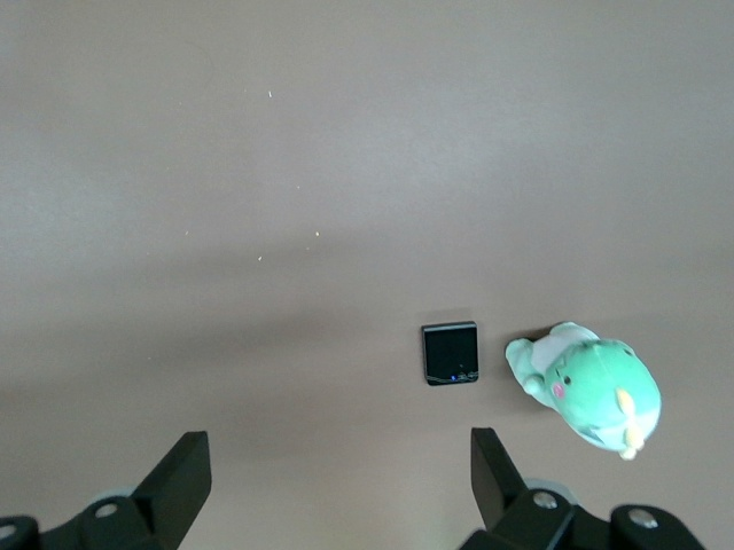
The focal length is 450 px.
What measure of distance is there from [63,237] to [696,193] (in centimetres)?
81.8

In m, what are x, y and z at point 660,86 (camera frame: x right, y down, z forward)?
(0.358, -0.235, 0.541)

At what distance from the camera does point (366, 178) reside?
21.96 inches

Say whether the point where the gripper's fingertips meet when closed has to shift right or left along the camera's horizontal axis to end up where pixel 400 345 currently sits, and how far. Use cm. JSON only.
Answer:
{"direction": "right", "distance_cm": 5.3}

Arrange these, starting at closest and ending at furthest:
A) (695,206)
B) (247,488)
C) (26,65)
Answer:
(26,65) → (695,206) → (247,488)

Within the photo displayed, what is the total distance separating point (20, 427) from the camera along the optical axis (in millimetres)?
613

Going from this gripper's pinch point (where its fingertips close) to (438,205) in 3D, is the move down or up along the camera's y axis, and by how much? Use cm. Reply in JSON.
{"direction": "up", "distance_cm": 15.0}

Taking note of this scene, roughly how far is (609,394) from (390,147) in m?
0.365

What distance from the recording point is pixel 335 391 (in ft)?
2.006

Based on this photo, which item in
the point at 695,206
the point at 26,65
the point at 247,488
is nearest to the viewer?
the point at 26,65

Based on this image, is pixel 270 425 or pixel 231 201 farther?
pixel 270 425

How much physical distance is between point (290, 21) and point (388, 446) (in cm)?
56.6

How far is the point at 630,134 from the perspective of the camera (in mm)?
552

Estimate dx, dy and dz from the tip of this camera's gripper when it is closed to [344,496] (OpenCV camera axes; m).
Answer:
(-0.026, 0.261, 0.479)

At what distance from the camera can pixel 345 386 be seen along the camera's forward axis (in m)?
0.610

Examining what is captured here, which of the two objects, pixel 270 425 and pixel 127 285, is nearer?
pixel 127 285

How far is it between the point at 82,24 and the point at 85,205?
0.212 meters

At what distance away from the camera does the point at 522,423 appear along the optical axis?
0.624 meters

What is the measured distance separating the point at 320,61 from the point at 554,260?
387 millimetres

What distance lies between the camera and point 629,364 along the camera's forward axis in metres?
0.434

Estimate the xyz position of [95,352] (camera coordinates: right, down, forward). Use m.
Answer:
(-0.371, 0.102, 0.595)

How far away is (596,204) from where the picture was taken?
22.35 inches

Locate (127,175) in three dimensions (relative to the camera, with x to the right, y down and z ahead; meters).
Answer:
(-0.303, -0.127, 0.552)

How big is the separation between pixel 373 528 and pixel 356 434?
0.156m

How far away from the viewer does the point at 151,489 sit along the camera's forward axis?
0.377ft

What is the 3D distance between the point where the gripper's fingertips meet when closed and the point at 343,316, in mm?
429

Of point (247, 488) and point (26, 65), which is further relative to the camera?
point (247, 488)
